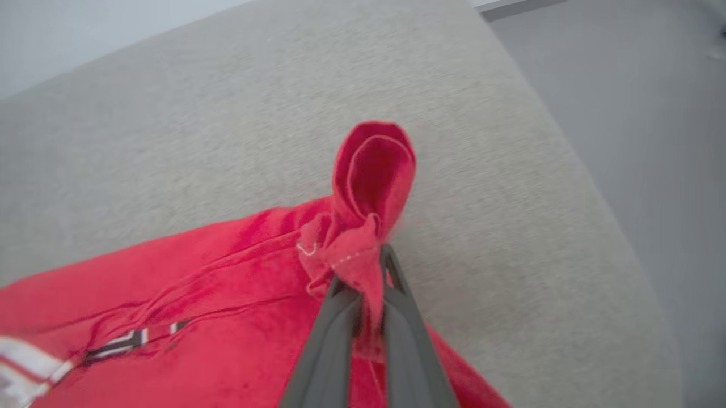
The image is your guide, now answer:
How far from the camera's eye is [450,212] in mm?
214

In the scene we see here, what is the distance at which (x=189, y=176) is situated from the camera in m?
0.231

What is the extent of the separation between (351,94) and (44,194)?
0.288m

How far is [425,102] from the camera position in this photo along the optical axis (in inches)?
10.16

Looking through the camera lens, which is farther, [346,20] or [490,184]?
[346,20]

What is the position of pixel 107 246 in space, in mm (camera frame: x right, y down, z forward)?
(-194, 34, 209)

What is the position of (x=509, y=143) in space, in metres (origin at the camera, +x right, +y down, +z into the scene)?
(0.123, -0.049, 0.233)

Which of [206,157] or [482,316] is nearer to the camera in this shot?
[482,316]

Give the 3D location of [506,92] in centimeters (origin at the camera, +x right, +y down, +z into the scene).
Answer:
(13.1, -9.9, 25.2)

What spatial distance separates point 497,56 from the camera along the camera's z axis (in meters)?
0.262

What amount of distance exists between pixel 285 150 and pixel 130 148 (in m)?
0.145

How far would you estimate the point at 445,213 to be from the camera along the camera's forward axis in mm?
214

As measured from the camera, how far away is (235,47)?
31.0 centimetres

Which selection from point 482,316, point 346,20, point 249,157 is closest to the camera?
point 482,316

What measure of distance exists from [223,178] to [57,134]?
206mm

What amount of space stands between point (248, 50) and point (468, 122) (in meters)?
0.246

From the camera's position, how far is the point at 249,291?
18.5 centimetres

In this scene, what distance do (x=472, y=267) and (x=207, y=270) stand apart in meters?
0.183

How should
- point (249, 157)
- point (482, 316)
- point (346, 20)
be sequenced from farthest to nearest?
point (346, 20) > point (249, 157) > point (482, 316)

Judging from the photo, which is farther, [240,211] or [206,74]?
[206,74]

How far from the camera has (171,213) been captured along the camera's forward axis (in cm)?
21.8

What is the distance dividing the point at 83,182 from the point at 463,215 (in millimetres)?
322

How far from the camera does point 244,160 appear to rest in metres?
0.236
